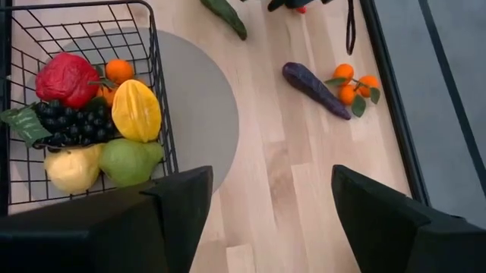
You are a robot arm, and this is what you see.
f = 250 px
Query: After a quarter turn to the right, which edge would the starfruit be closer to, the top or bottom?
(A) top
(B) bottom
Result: A
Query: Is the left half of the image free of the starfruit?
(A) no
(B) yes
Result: A
